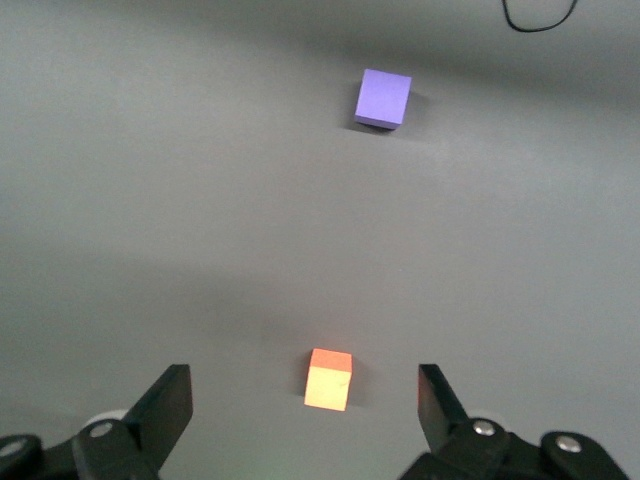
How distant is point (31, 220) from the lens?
0.616 metres

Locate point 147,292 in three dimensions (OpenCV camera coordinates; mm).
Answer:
(-282, 82, 622)

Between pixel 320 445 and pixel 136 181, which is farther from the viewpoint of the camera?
pixel 320 445

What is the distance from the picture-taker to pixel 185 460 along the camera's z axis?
66.3 centimetres

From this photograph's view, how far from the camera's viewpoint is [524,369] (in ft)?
1.969

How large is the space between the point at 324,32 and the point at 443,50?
0.169 meters

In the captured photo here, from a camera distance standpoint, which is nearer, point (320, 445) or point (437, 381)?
point (437, 381)

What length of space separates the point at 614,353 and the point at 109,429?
0.707 metres

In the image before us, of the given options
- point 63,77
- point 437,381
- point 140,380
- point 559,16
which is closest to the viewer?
point 437,381

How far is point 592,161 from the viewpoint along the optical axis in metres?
0.548

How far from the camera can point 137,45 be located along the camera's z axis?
0.564m

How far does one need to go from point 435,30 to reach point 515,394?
56.1cm

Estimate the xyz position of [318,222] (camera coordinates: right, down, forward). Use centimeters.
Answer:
(-0.6, -2.9, 58.7)

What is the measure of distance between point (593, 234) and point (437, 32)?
369 millimetres

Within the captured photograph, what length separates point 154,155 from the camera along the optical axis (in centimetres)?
58.7

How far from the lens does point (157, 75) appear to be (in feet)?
1.866

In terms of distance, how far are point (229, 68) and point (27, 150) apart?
34.6 centimetres

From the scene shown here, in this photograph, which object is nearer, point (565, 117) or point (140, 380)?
point (565, 117)

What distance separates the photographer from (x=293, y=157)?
22.62 inches

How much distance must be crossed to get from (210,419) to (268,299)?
0.237 metres

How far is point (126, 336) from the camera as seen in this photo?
2.085 feet

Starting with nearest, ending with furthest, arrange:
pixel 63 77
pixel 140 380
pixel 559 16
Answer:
pixel 559 16
pixel 63 77
pixel 140 380

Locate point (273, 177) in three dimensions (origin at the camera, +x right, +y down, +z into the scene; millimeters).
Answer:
(-74, -96, 581)
